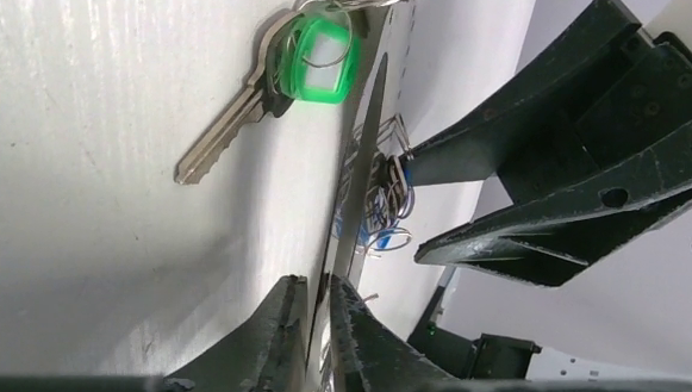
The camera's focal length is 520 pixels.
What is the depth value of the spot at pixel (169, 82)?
9.8 centimeters
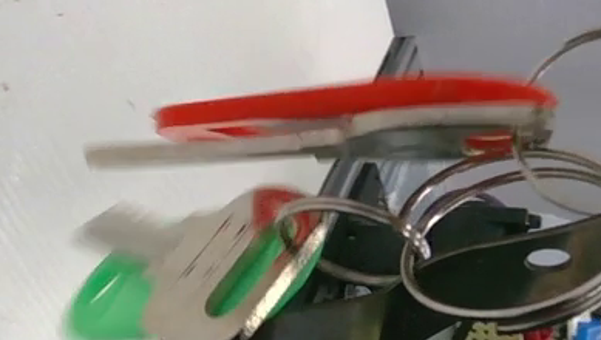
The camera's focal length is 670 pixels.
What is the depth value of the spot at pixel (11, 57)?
26.4 centimeters
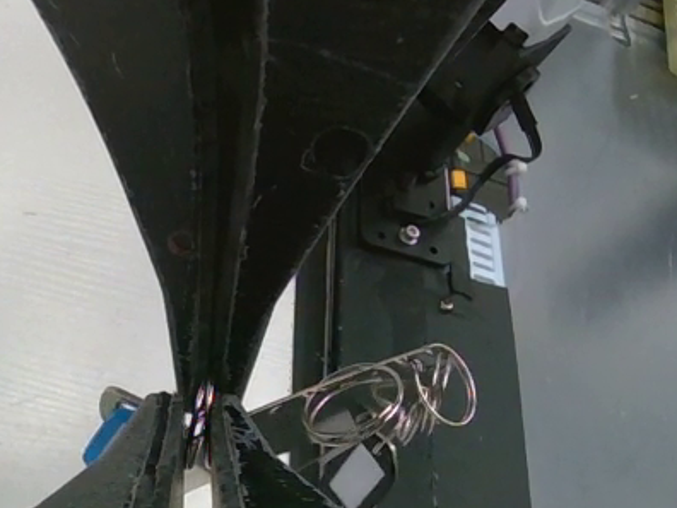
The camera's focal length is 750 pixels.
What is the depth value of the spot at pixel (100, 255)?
42.0 centimeters
